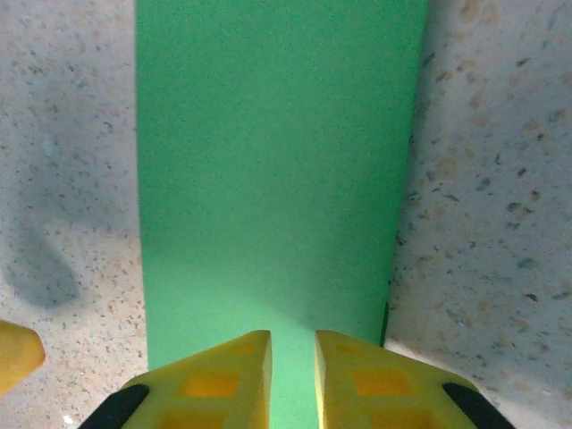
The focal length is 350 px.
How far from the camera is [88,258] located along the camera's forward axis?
0.161m

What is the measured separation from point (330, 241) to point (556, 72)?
0.209 ft

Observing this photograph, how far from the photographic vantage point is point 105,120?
136 millimetres

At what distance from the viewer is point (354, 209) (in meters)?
0.096

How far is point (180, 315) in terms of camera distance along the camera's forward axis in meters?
0.140

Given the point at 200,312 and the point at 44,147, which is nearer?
the point at 200,312

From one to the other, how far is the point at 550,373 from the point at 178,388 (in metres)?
0.084

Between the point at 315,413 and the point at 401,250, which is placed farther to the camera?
the point at 315,413

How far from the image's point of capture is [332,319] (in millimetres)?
107

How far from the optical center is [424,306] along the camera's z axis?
93mm

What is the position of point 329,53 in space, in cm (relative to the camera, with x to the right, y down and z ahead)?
(1.1, -4.3, 9.0)

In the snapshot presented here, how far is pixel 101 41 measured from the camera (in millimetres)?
128

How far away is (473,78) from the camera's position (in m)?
0.077

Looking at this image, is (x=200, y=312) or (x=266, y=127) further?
(x=200, y=312)

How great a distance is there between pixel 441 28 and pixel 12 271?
240mm

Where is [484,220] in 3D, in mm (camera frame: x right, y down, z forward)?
(46, 1, 82)

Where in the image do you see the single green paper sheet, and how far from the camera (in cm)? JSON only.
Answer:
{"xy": [278, 161], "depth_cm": 10.4}

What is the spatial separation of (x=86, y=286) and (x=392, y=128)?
157mm
